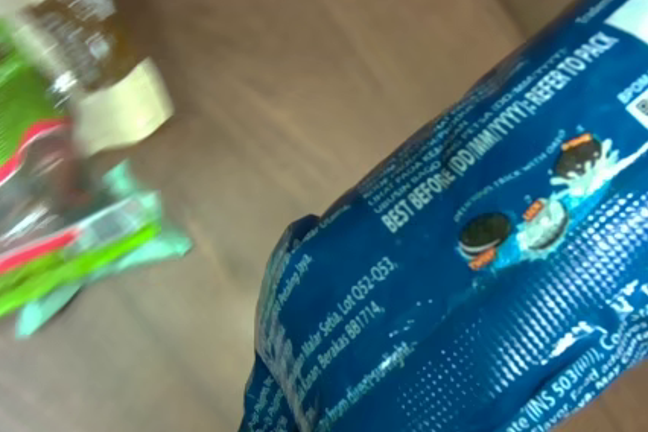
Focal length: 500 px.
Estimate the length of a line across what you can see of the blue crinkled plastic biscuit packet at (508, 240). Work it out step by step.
Physical span ≈ 4.7 cm
Endpoints: (412, 135), (626, 370)
Apparent span = √((626 − 412)² + (370 − 135)²) = 318 px
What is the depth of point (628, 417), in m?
0.502
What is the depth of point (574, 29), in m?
0.070
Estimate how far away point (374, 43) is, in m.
0.459
